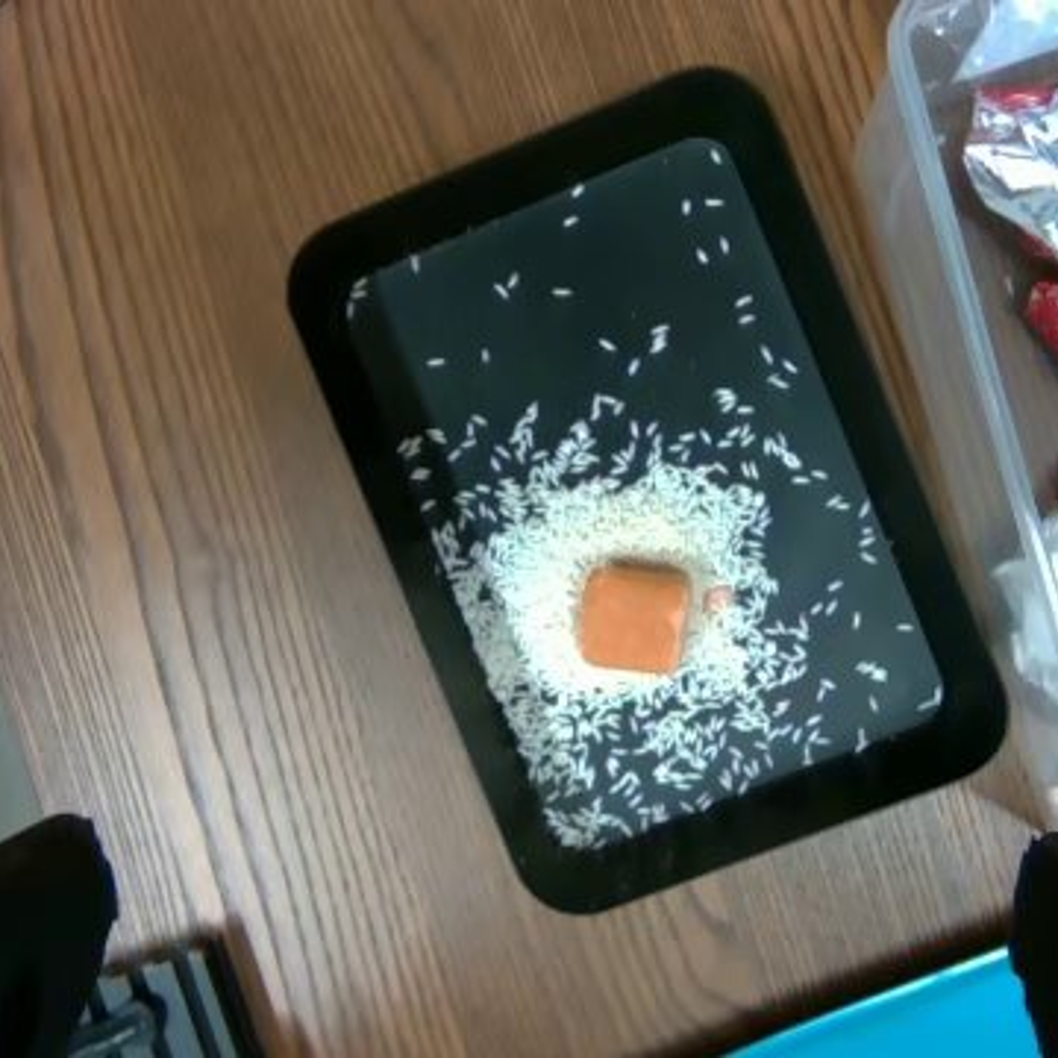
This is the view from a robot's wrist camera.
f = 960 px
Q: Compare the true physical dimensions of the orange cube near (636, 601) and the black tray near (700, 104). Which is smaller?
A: orange cube
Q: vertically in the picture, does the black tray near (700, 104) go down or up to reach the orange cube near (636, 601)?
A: down
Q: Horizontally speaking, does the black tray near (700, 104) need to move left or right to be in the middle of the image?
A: left
